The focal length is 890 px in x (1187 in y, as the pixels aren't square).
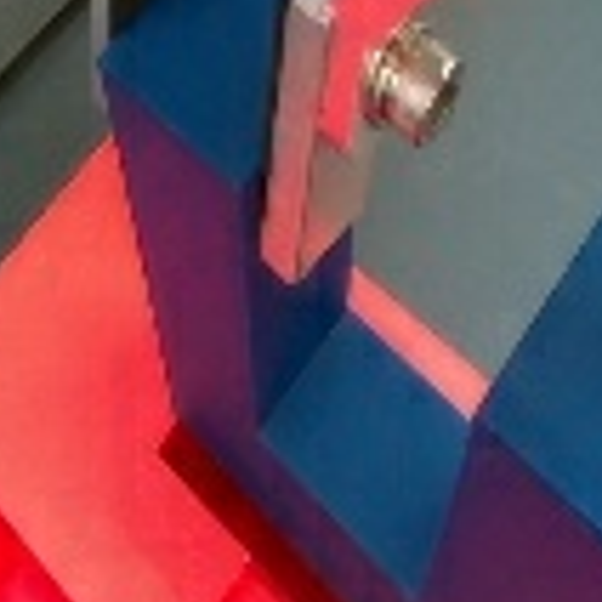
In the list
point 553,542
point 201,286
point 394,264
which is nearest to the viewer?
point 553,542

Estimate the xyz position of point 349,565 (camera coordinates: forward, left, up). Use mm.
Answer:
(192, -10, -42)

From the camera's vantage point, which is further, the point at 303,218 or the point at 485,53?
the point at 485,53

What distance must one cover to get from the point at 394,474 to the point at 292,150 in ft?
0.254

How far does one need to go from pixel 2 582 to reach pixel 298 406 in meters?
0.108

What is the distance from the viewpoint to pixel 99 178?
0.829 feet

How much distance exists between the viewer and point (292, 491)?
0.634 feet

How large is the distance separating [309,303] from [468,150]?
0.164 m

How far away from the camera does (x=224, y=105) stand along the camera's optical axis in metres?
0.137

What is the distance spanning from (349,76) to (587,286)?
0.039 m

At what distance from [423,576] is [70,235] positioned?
0.123m

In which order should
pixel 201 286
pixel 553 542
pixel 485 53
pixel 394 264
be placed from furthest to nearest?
pixel 485 53, pixel 394 264, pixel 201 286, pixel 553 542

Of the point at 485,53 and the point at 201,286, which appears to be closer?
the point at 201,286

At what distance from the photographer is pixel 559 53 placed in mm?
346

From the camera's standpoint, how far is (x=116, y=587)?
205 millimetres

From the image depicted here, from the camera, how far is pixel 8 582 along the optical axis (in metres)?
0.246

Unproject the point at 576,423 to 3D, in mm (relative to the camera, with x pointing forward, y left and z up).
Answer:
(118, -34, -12)

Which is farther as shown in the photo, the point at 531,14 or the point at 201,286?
the point at 531,14

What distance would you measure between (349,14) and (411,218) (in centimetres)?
20.6

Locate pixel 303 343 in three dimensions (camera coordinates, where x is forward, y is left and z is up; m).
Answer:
(0.187, 0.000, -0.007)

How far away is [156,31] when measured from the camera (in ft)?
0.464

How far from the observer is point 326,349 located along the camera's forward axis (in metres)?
0.197

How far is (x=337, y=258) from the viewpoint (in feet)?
0.589
